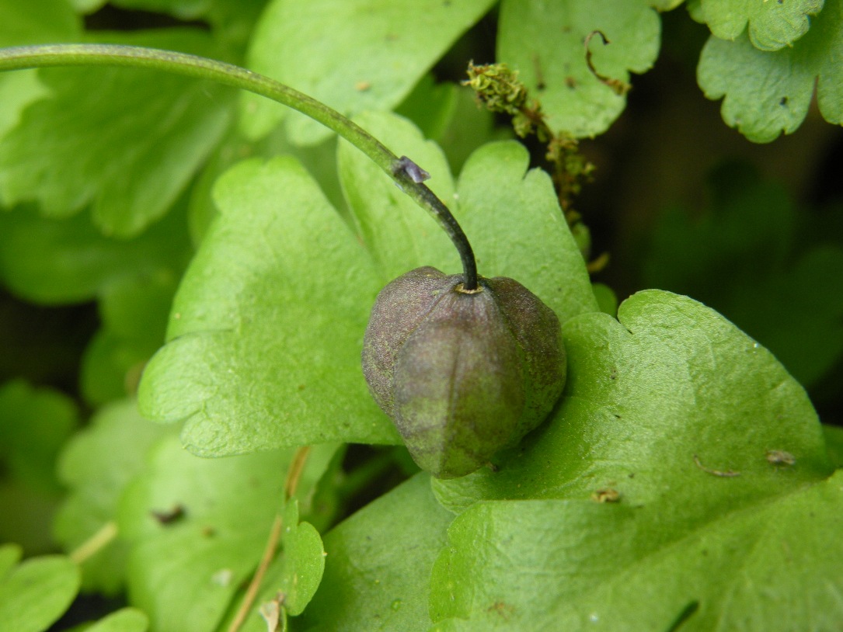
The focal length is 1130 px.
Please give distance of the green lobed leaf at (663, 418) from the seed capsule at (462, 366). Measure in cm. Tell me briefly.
Approximately 0.8 cm.

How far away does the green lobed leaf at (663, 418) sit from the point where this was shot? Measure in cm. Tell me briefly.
The camera is 4.1 cm from the green lobed leaf at (663, 418).

